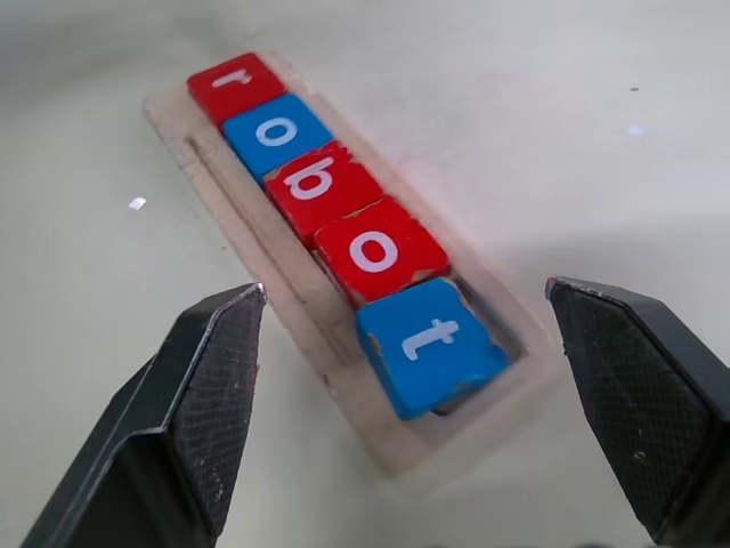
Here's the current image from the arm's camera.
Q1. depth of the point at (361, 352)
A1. 5.0 in.

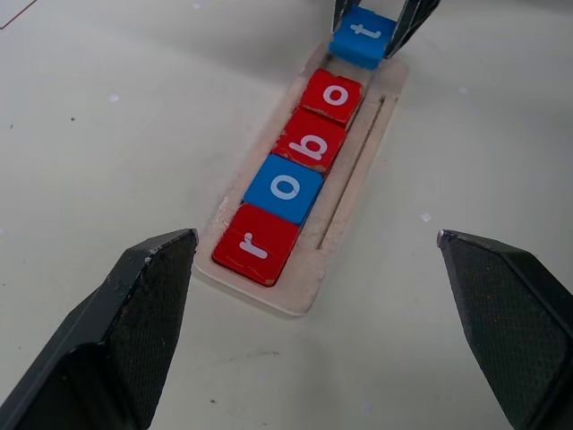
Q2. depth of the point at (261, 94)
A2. 8.2 in.

